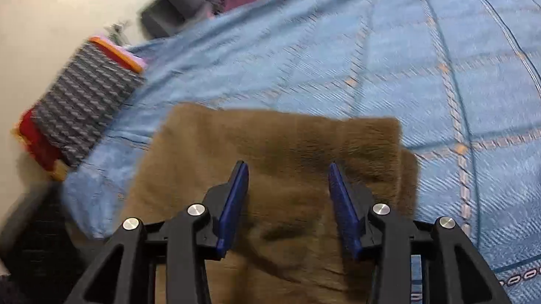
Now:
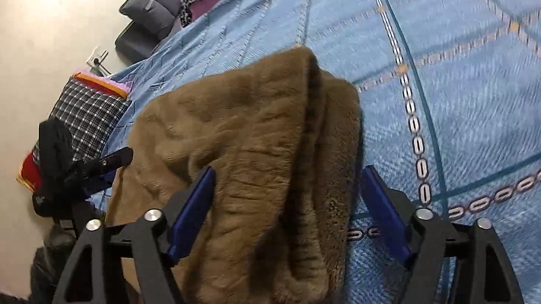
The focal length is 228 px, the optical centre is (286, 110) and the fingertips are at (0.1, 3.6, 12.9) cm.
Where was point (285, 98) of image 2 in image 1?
[379, 183]
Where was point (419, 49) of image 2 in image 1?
[477, 129]
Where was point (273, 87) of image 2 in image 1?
[367, 168]
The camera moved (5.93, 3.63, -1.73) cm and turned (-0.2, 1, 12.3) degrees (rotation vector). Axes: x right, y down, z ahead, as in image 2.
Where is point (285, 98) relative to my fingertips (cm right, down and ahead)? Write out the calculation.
Match in image 1: (379, 183)
Lens distortion: too large to triangulate
Estimated depth ≈ 13.4 cm
Right of the camera = (x - centre x) * depth / focal length = (285 - 286) * 13.4 / 228 = -0.1 cm
Down from the camera = (y - centre y) * depth / focal length = (98 - 110) * 13.4 / 228 = -0.7 cm
Offset = (right, down, depth) - fingertips = (-0.1, -0.7, 13.4) - (0.1, 3.6, 12.9) = (-0.2, -4.3, 0.5) cm
Between the fingers? no
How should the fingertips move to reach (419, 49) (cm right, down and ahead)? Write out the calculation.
Match in image 1: (477, 129)
Lens distortion: too large to triangulate
Estimated depth ≈ 18.4 cm
Right of the camera ≈ 12.6 cm
Down from the camera ≈ -5.8 cm
Offset = (right, down, depth) - fingertips = (12.6, -5.8, 18.4) - (0.1, 3.6, 12.9) = (12.5, -9.4, 5.5) cm
Between the fingers? no
